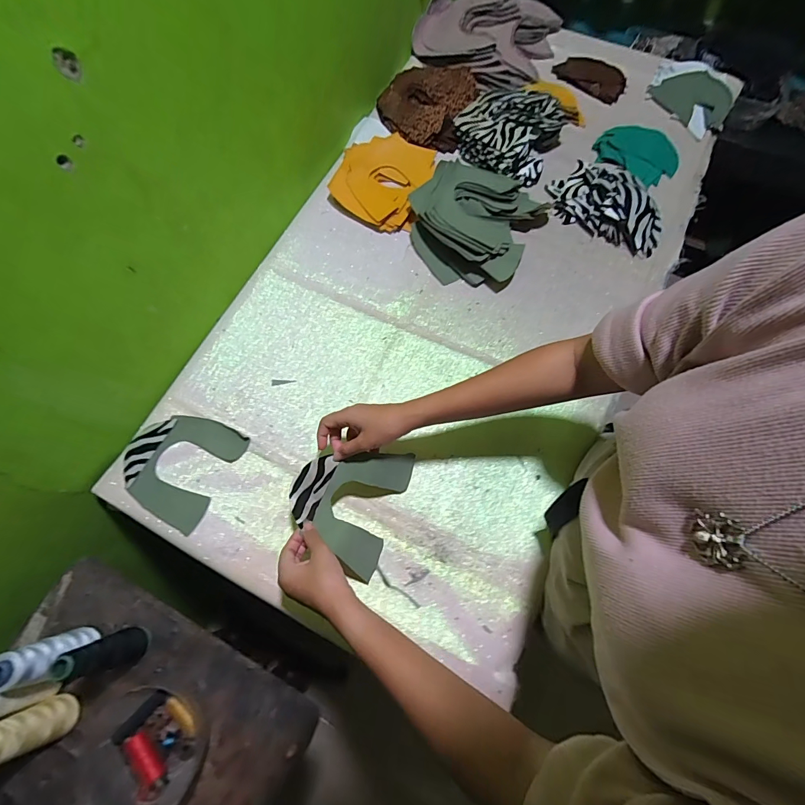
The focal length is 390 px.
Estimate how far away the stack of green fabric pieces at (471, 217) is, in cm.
65.7
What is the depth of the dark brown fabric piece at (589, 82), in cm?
77.8
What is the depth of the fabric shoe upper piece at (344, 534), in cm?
50.6
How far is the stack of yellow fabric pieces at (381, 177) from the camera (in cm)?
70.9
